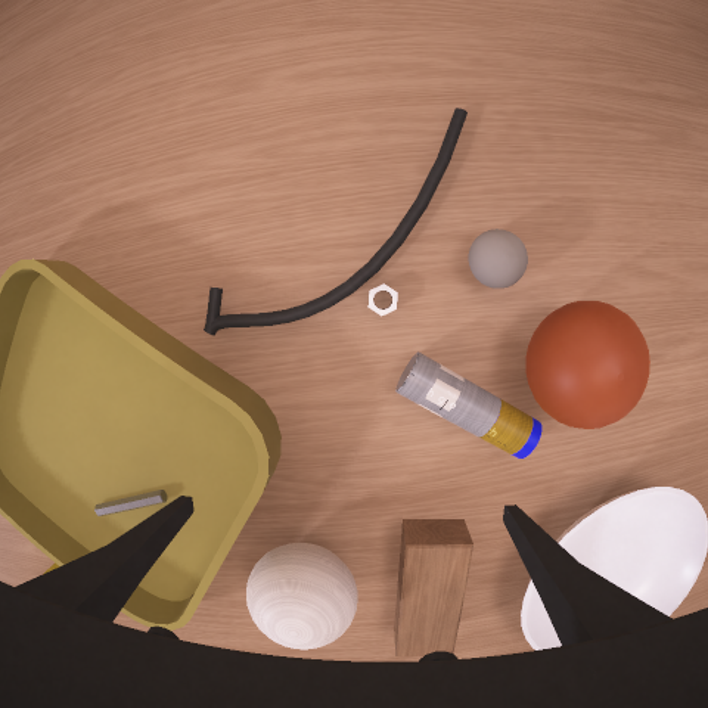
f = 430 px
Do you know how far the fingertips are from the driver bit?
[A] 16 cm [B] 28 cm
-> A
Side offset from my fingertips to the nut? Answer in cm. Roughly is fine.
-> 1 cm to the right
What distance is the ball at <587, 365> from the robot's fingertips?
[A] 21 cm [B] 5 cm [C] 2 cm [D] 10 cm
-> D
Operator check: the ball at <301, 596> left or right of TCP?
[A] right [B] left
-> B
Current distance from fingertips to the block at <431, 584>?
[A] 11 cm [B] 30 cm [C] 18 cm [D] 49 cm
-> A
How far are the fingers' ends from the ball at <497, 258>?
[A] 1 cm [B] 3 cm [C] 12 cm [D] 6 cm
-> C
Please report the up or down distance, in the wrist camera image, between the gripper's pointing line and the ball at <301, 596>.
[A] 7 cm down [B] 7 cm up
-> A
